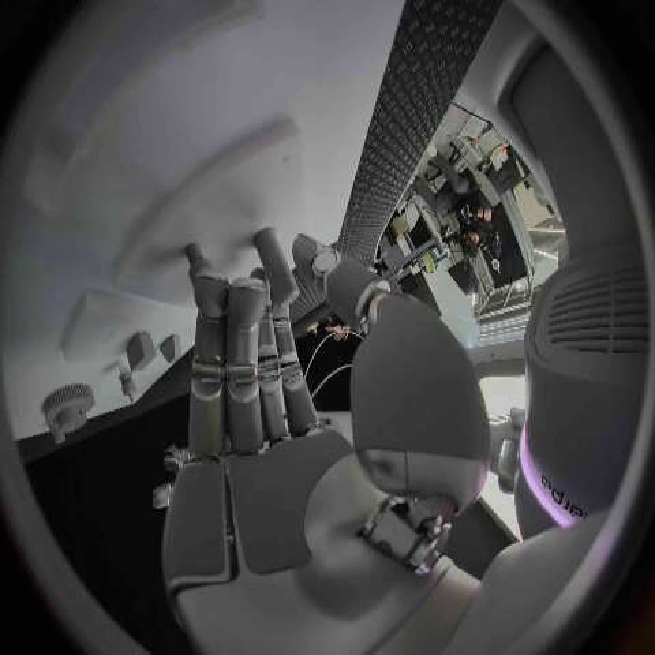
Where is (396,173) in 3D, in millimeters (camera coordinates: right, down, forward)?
(82, -137, 169)

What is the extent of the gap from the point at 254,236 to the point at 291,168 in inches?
1.89

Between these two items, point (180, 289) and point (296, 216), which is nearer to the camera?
point (180, 289)

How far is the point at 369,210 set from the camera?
21.8 centimetres

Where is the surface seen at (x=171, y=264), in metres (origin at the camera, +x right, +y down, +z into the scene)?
(-0.086, -0.029, 0.082)

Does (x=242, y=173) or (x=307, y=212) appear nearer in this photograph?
(x=242, y=173)

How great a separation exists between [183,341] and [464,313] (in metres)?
3.991

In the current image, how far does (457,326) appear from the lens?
3025 millimetres

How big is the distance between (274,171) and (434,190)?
2.644 metres

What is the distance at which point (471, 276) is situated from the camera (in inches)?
85.71

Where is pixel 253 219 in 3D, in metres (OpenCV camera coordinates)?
(-0.044, -0.054, 0.103)

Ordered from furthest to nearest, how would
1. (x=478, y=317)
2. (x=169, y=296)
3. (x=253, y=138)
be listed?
1. (x=478, y=317)
2. (x=169, y=296)
3. (x=253, y=138)

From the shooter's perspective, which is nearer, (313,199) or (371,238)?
(313,199)

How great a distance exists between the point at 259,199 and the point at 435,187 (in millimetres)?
2675

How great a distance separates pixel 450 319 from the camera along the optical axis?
3048 mm

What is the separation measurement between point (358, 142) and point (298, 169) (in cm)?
4.5

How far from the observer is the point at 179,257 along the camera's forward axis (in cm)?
8.3

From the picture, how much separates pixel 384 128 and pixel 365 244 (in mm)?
258

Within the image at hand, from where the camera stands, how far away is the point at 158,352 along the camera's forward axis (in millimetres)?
149

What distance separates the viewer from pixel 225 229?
94 millimetres

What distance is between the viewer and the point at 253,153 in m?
0.065

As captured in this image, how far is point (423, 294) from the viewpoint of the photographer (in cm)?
116.1

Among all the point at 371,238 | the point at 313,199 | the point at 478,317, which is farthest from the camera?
the point at 478,317
